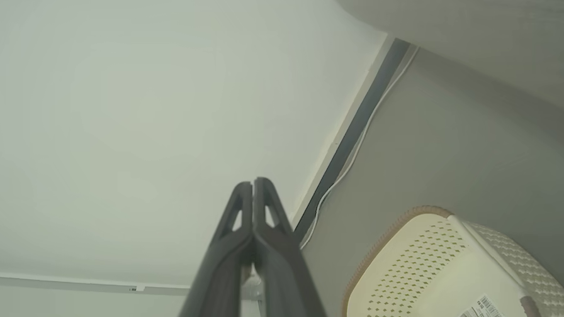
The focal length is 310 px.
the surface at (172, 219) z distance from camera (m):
0.886
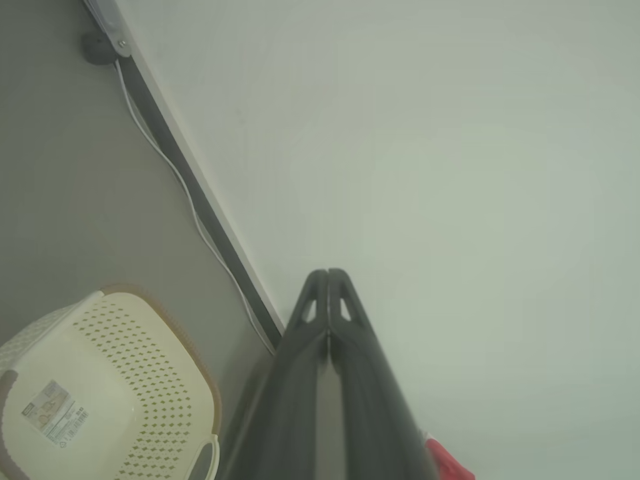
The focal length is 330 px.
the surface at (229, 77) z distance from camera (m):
0.679
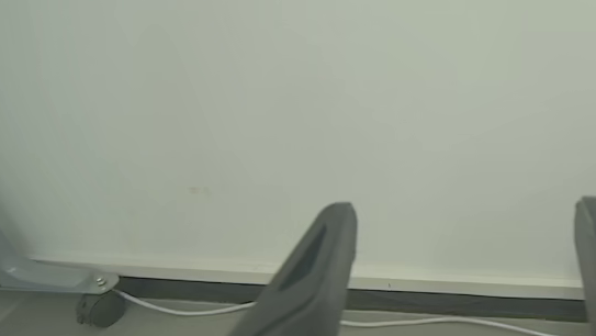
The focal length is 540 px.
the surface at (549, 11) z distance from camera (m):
0.518
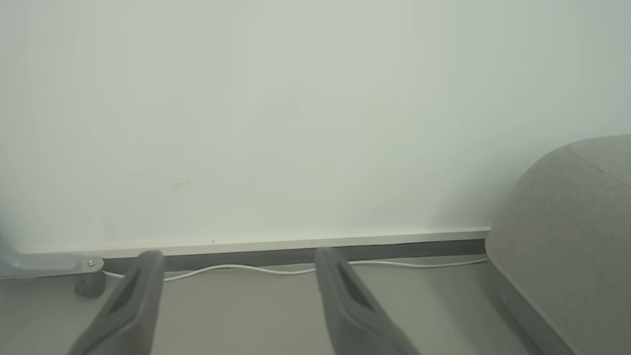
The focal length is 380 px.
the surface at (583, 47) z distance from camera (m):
0.737
